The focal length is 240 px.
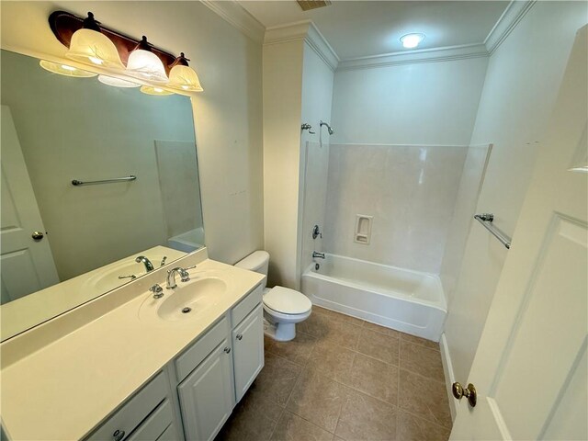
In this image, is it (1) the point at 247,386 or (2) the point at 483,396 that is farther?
(1) the point at 247,386

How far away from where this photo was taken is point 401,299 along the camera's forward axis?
7.21ft

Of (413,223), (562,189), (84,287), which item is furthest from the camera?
(413,223)

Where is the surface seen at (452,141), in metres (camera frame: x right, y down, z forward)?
(1.53, -0.76, 2.29)

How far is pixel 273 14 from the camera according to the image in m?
1.63

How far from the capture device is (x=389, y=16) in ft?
5.31

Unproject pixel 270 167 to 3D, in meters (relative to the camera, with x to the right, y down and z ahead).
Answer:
(-0.22, -0.49, 2.19)

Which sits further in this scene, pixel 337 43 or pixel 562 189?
pixel 337 43

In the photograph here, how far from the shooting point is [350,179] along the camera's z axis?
276 centimetres

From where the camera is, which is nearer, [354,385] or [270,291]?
[354,385]

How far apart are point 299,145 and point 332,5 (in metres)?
0.91

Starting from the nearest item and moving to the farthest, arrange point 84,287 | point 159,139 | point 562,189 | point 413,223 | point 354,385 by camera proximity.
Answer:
point 562,189, point 84,287, point 159,139, point 354,385, point 413,223

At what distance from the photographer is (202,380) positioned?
1.10 meters

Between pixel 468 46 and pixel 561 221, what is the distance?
2289 mm

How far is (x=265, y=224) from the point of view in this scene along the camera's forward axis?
2.39m

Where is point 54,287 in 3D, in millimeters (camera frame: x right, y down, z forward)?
(-976, 272, 971)

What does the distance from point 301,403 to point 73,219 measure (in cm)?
168

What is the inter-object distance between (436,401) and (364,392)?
1.59ft

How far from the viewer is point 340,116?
264cm

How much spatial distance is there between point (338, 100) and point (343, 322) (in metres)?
2.33

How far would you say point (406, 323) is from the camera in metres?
2.23

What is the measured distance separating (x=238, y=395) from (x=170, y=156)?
147 cm

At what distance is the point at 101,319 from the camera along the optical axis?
3.56ft
